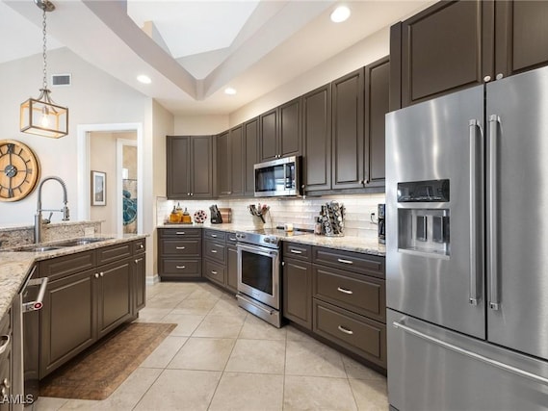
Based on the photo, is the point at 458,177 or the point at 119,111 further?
the point at 119,111

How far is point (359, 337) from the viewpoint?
2030mm

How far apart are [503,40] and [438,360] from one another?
1.64 metres

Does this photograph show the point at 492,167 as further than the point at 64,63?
No

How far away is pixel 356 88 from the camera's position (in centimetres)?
240

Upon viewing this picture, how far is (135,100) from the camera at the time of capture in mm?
4334

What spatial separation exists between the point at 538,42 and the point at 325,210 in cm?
198

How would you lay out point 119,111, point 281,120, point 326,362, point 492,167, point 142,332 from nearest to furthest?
point 492,167
point 326,362
point 142,332
point 281,120
point 119,111

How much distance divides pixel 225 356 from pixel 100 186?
15.5 feet

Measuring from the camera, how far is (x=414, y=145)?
1512 mm

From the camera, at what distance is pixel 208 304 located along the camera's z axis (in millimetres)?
3461

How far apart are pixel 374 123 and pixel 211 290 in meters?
3.28

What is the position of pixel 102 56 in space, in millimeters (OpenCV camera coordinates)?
(-1997, -1743, 3084)

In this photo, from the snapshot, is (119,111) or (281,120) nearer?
(281,120)

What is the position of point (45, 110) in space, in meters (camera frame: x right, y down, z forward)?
(-2.25, -0.94, 2.62)

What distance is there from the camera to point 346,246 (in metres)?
2.11

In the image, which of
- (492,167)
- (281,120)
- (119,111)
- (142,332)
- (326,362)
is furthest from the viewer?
(119,111)

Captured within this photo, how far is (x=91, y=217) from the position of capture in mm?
5069

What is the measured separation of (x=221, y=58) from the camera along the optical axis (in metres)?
4.42

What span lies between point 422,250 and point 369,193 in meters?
1.14

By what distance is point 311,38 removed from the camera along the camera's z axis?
2.63m

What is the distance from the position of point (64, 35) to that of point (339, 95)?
9.34 feet

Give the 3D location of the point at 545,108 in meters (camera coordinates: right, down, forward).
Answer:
(1.12, -0.40, 1.08)
